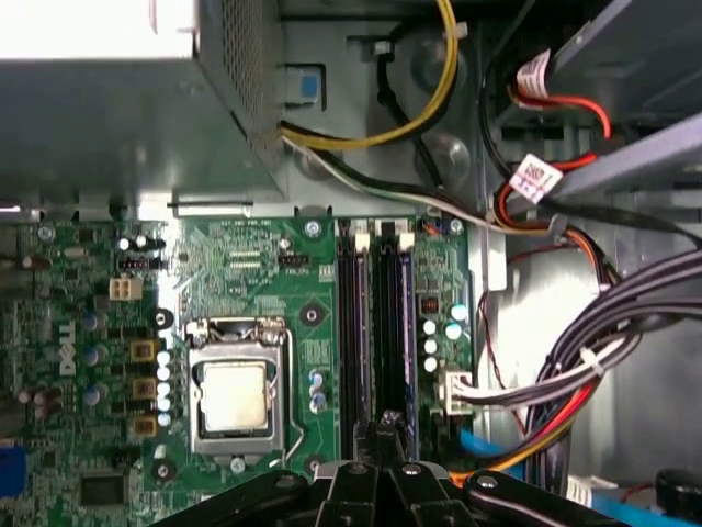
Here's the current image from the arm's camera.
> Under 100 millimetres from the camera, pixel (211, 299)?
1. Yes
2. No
2.
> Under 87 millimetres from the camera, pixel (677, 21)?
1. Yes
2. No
2.
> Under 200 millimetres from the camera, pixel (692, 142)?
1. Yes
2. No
1.
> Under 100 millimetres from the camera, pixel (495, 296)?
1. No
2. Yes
1.
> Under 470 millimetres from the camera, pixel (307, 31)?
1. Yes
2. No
1.
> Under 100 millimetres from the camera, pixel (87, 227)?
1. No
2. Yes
1.
